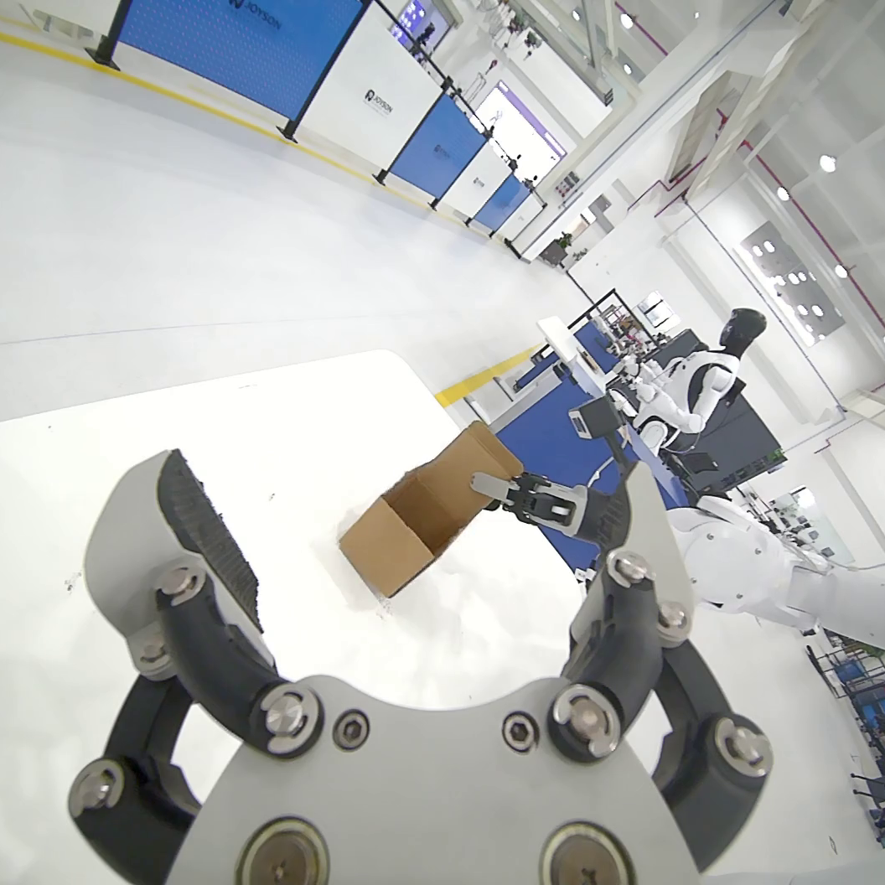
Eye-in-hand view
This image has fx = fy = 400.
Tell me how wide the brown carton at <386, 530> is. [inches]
3.5
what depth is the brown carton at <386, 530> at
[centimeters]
40.5
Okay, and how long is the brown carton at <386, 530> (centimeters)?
20.7
